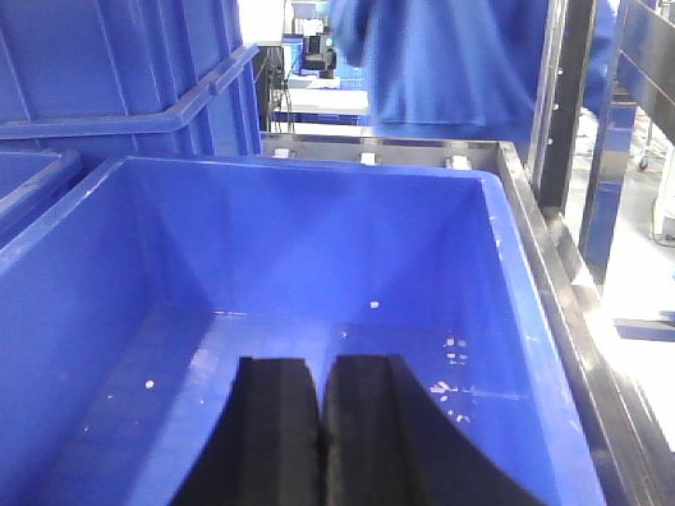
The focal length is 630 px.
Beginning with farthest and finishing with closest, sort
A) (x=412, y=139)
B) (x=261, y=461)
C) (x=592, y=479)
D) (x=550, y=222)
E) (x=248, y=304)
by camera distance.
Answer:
(x=412, y=139), (x=550, y=222), (x=248, y=304), (x=592, y=479), (x=261, y=461)

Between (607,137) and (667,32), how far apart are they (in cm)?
20.4

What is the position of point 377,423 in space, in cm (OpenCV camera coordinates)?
(0.6, 2.4, 9.3)

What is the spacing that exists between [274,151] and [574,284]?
1.805 feet

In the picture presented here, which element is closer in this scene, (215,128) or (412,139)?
(215,128)

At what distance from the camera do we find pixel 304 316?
64.3cm

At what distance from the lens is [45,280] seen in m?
0.453

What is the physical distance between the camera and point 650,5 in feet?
2.615

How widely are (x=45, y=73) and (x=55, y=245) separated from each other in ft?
0.657

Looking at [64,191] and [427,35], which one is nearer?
[64,191]

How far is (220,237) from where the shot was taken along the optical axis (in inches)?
24.20

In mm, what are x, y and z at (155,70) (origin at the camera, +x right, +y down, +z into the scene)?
(-168, -169, 579)

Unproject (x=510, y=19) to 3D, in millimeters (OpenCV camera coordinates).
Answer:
(295, -399, 1086)

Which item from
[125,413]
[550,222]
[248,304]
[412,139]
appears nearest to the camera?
[125,413]

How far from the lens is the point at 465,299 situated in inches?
23.07

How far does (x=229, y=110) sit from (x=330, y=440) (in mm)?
728

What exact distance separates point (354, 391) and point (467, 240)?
19.17 inches

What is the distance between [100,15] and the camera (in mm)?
540

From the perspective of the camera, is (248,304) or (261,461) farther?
(248,304)

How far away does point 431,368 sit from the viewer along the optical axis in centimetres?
58.1

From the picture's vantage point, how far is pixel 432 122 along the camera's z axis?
3.803 ft

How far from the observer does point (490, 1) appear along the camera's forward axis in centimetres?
106.9

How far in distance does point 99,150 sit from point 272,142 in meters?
0.482
